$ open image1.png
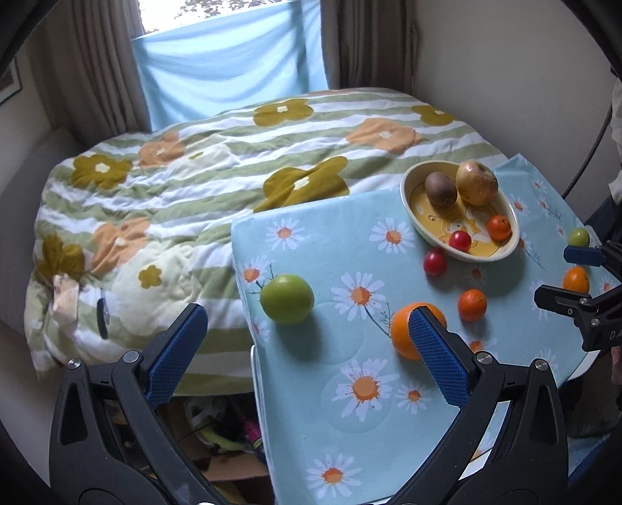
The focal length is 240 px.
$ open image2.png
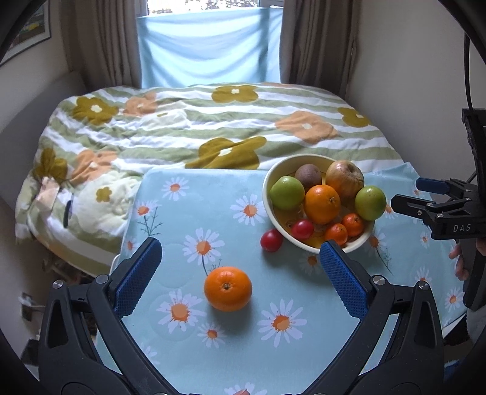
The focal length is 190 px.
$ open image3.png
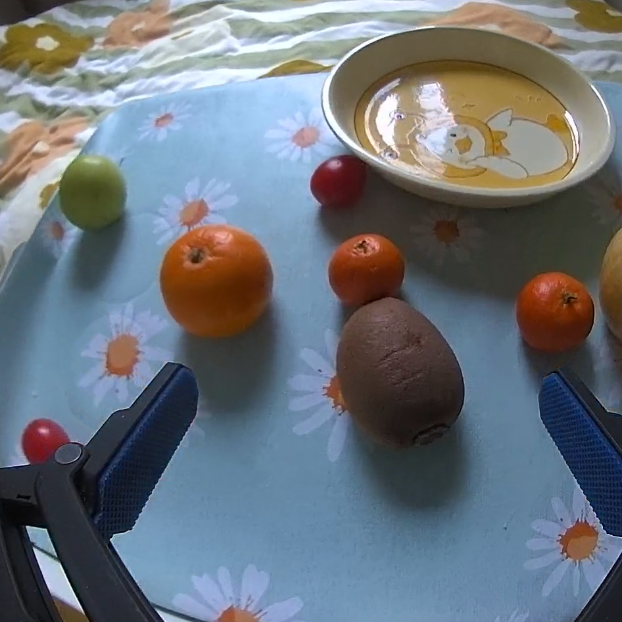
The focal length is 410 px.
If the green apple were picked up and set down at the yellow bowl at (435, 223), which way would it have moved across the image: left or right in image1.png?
right
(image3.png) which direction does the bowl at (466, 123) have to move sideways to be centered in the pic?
left
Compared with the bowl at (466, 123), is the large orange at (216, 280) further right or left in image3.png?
left
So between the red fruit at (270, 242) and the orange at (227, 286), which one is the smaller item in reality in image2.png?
red fruit
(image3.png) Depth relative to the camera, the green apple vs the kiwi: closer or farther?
farther
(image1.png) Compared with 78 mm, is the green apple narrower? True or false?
True
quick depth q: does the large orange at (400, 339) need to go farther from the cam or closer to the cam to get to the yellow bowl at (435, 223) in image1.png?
farther
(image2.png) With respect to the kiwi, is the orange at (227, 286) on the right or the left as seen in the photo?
left
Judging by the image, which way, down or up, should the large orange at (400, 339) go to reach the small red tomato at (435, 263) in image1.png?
up
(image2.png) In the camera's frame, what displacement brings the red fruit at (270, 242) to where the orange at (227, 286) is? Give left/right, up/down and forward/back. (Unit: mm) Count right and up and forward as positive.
-56, -35, -59
